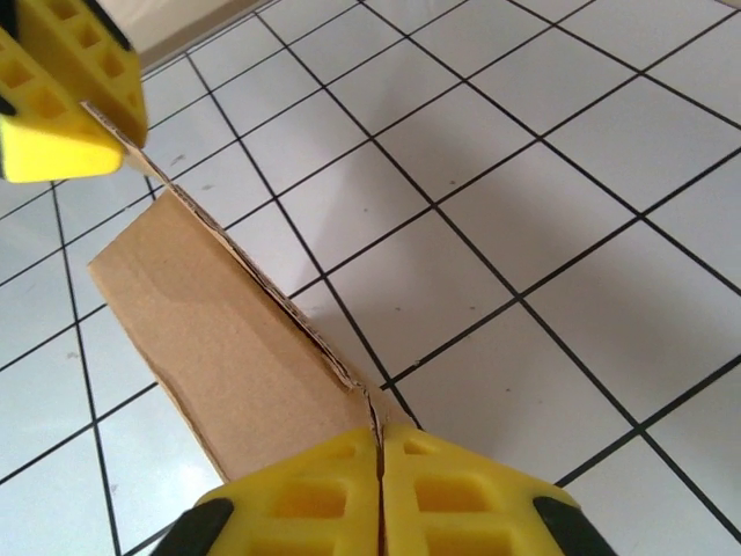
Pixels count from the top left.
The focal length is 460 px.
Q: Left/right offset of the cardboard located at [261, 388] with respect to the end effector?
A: 36 mm left
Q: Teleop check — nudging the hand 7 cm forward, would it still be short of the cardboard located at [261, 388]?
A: No
